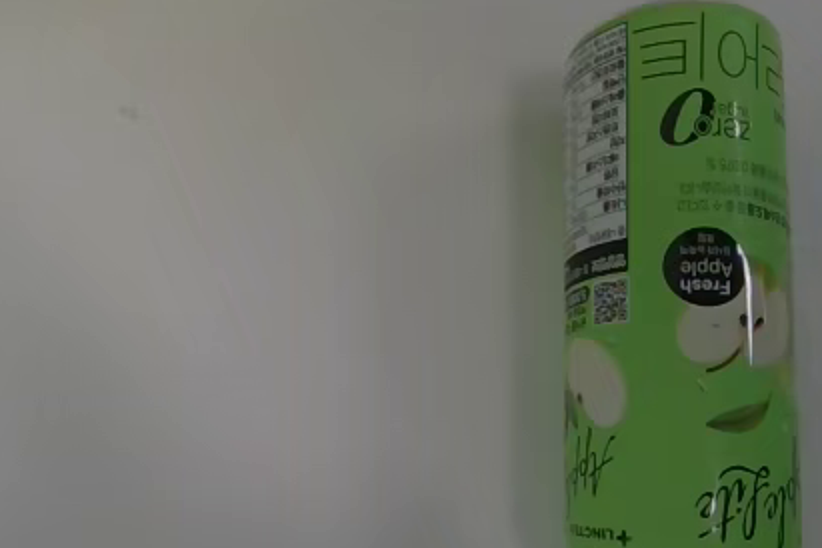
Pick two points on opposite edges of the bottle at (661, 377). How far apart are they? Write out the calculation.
Physical span ≈ 5.9 cm
Opposite edges: (565, 379), (791, 375)
Span in pixels = √((791 - 565)² + (379 - 375)²) = 226 px
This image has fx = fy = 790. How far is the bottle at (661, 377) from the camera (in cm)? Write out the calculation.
Depth = focal length × physical span / span in pixels = 790 × 5.9 / 226 = 20.6 cm
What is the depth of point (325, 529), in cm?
26.3
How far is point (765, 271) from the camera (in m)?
0.208
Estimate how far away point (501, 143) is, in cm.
28.0
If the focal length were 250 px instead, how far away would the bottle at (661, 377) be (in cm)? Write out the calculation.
Depth = focal length × physical span / span in pixels = 250 × 5.9 / 226 = 6.5 cm
